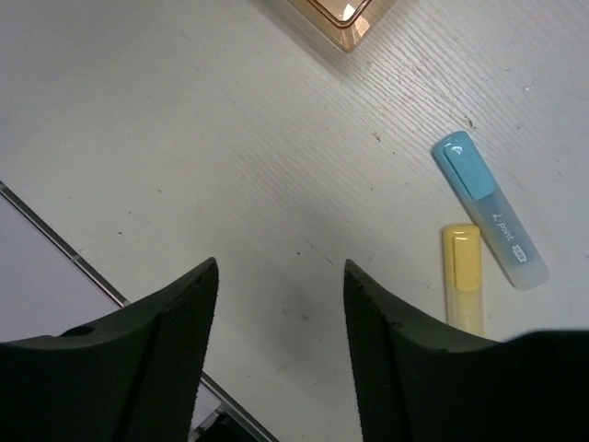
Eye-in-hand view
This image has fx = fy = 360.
Question: Where along the depth axis is the desk at (x=185, y=138), counting from the camera? No need to be exact. Don't use digits.
Answer: twenty-eight centimetres

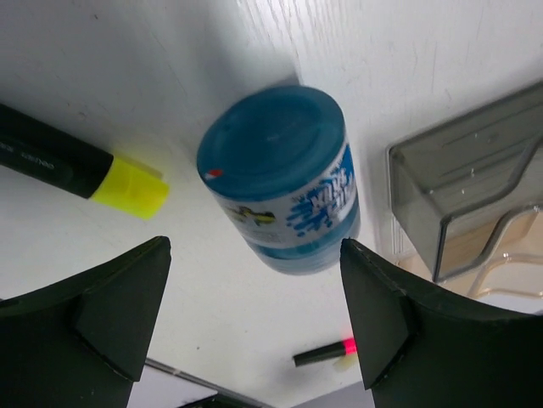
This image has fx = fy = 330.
Question: Where along the depth axis is the blue roll at (x=280, y=170), counting from the camera? No need to be exact. Don't use digits.
Answer: thirteen centimetres

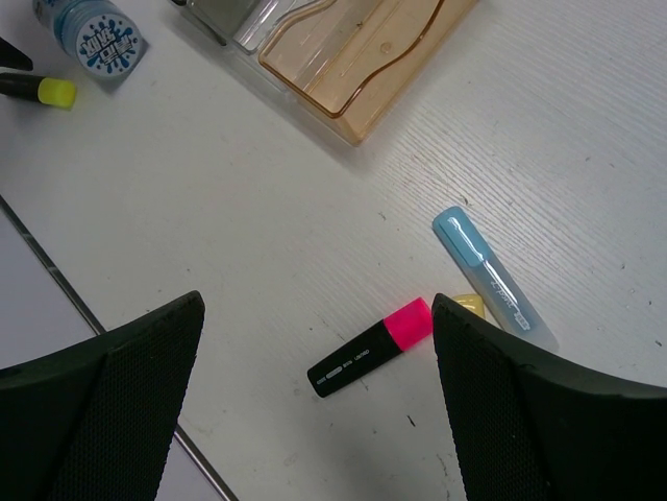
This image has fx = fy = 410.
Question: Where along the depth axis is the spot at pixel (x=211, y=292), counting from the camera? No need to be exact. Don't use digits.
Answer: thirty-five centimetres

